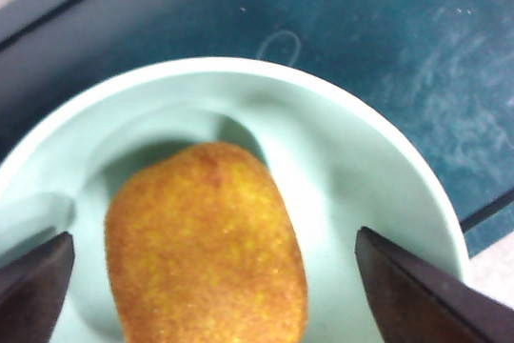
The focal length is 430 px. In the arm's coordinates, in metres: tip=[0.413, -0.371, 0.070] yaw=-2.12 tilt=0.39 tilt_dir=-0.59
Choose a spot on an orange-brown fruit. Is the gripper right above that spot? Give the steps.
Orange-brown fruit: pixel (205, 262)
Where the gripper would land: (220, 241)
Gap right in the picture ≈ -0.003 m
Gap up in the picture ≈ -0.002 m
Picture right, in the arm's axes = (cos(yaw), sin(yaw)) = (cos(-2.12), sin(-2.12)) = (-0.522, -0.853)
Picture up, in the arm's axes = (-sin(yaw), cos(yaw)) = (0.853, -0.522)
Move = gap right * picture right + gap up * picture up = -0.003 * (-0.522, -0.853) + (-0.002) * (0.853, -0.522) = (0.000, 0.004) m
Goal = tip + move = (0.413, -0.371) + (0.000, 0.004) = (0.413, -0.367) m
Length of the move = sqrt(0.000^2 + 0.004^2) = 0.004 m
Lined up (within 0.02 m)? 0.004 < 0.02, so yes
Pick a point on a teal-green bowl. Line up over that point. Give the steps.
Teal-green bowl: pixel (362, 167)
Where the gripper would land: (220, 241)
Gap right in the picture ≈ 0.041 m
Gap up in the picture ≈ 0.021 m
Picture right, in the arm's axes = (cos(yaw), sin(yaw)) = (cos(-2.12), sin(-2.12)) = (-0.522, -0.853)
Picture up, in the arm's axes = (-sin(yaw), cos(yaw)) = (0.853, -0.522)
Move = gap right * picture right + gap up * picture up = 0.041 * (-0.522, -0.853) + 0.021 * (0.853, -0.522) = (-0.003, -0.046) m
Goal = tip + move = (0.413, -0.371) + (-0.003, -0.046) = (0.410, -0.417) m
Length of the move = sqrt((-0.003)^2 + (-0.046)^2) = 0.046 m
Lined up to begin with (within 0.02 m)? 0.046 >= 0.02, so no
